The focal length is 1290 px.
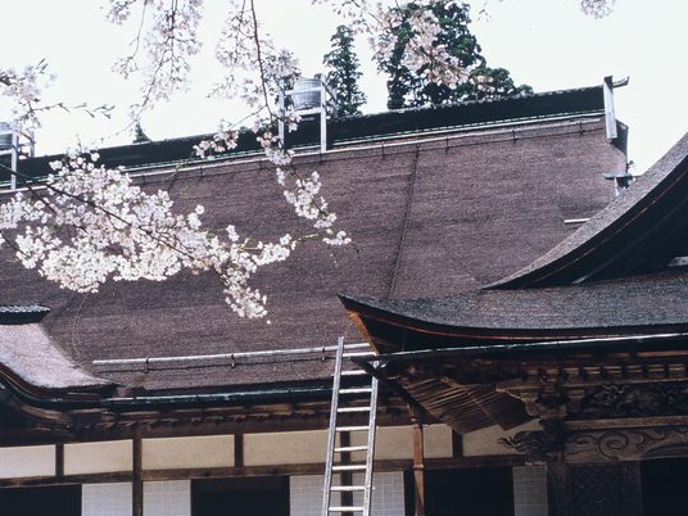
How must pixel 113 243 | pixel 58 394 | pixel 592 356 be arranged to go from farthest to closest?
pixel 58 394
pixel 592 356
pixel 113 243

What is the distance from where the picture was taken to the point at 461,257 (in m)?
20.9

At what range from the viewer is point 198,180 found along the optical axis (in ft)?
83.1

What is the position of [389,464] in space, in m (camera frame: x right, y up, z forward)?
(0.64, -2.90, 18.17)

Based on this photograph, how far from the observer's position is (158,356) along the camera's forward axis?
64.4ft

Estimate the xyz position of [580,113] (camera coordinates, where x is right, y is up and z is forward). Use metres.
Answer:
(4.34, 2.63, 25.05)

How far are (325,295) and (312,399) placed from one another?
3177mm

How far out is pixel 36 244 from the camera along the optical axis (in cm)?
704

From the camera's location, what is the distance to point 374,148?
83.2ft

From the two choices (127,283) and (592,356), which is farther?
(127,283)

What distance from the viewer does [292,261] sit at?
22.0 m

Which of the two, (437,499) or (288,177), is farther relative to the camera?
(288,177)

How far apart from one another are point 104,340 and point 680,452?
9232 mm

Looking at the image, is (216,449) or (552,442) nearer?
(552,442)

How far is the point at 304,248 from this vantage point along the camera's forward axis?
2240cm

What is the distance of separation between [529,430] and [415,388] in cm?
164

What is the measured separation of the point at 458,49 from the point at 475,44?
10.7 ft

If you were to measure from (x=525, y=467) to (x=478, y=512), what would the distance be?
92 cm

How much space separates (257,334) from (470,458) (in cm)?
394

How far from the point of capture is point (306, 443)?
61.3 ft

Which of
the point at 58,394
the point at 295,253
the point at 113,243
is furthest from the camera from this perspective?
the point at 295,253

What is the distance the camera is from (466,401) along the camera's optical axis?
1663 centimetres

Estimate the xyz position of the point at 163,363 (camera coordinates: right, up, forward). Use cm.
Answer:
(-273, -160, 1937)
